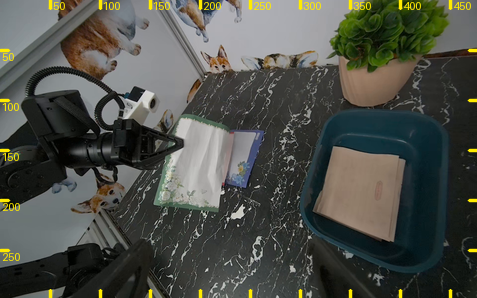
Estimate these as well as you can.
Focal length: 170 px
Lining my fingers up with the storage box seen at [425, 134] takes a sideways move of 323 millimetres to the right.
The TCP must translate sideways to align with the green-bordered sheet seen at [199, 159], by 67 millimetres to the left.
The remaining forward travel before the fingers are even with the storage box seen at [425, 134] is 201 millimetres.
